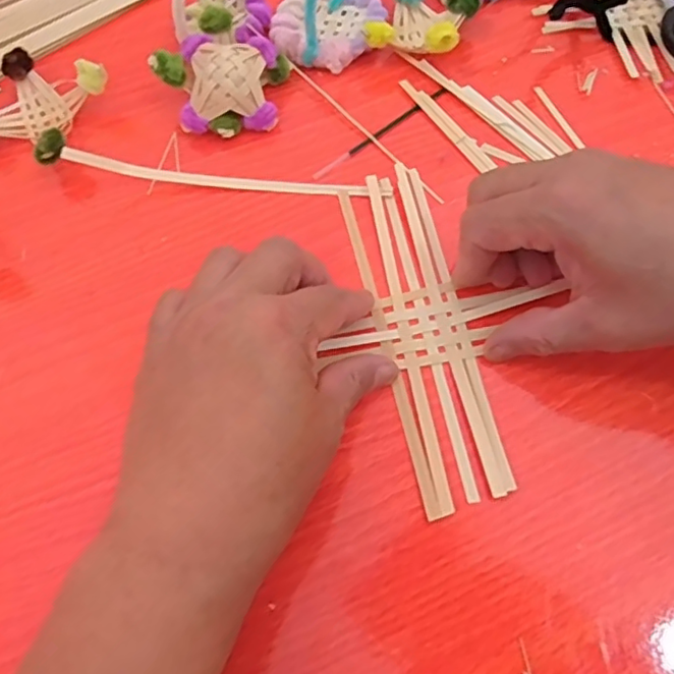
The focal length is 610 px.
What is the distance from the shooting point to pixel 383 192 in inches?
12.53

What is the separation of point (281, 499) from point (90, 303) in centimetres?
16.2

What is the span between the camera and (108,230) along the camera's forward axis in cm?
32.0

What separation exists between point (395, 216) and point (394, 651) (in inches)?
7.61

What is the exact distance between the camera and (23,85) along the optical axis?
352 mm

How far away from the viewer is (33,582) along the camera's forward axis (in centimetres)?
26.0

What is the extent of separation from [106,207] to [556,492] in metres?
0.263

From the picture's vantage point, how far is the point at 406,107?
0.340 meters

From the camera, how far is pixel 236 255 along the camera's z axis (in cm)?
25.3

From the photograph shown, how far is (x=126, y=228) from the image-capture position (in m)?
0.320

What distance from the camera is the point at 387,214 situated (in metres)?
0.312

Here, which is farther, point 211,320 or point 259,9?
point 259,9

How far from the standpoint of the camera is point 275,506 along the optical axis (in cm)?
19.9

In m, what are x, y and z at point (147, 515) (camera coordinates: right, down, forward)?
(-0.058, 0.054, 0.193)

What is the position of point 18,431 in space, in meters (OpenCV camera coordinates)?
(-0.142, 0.041, 0.282)

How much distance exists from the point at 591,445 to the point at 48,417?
240 millimetres

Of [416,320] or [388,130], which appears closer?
[416,320]

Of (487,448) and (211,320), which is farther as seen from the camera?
(487,448)

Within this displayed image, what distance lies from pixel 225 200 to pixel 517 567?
0.221 metres

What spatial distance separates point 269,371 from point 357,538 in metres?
0.093

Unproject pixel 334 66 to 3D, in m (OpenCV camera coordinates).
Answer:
(-0.002, -0.160, 0.350)

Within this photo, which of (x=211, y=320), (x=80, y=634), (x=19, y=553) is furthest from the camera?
(x=19, y=553)

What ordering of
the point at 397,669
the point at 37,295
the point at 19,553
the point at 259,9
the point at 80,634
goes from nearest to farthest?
the point at 80,634
the point at 397,669
the point at 19,553
the point at 37,295
the point at 259,9
